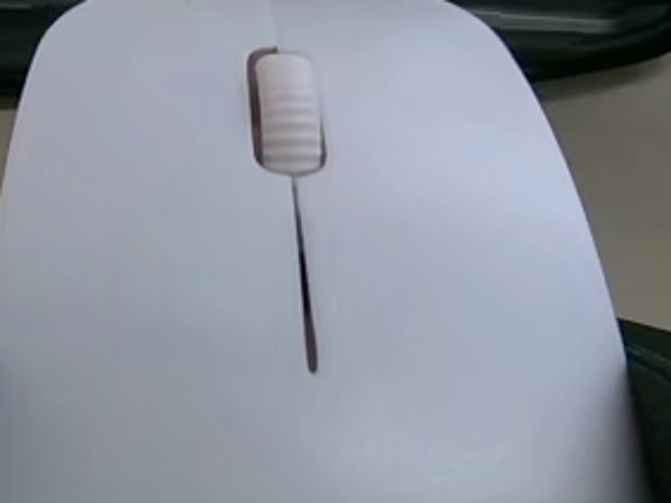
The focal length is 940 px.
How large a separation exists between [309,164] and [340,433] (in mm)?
26

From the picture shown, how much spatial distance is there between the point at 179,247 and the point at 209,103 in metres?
0.02

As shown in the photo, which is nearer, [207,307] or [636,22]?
[207,307]

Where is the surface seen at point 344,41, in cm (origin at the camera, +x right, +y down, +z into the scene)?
(0.1, -2.2, 9.9)

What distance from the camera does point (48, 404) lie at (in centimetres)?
7.3

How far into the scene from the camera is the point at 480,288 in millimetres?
83

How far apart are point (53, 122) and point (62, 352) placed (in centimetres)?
2.6

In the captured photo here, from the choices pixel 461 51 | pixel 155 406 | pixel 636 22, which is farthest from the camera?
pixel 636 22

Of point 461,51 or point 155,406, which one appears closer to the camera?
point 155,406

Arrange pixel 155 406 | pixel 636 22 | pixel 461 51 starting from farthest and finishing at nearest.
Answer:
pixel 636 22 > pixel 461 51 > pixel 155 406

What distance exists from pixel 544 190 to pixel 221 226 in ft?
0.10

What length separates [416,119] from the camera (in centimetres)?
9.3

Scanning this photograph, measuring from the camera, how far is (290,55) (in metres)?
0.10

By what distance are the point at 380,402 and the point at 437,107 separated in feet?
0.11

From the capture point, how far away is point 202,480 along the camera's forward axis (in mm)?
72

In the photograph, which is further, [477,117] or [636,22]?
[636,22]

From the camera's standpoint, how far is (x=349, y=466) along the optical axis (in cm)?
7.4

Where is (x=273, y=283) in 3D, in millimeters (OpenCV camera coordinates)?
(-5, 3, 80)

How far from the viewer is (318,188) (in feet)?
0.28

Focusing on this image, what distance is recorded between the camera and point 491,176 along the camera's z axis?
0.09 meters

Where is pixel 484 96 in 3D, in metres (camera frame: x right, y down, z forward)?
(0.015, -0.016, 0.098)

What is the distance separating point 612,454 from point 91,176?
2.01 inches

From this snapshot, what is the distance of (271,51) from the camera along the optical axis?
0.318 feet
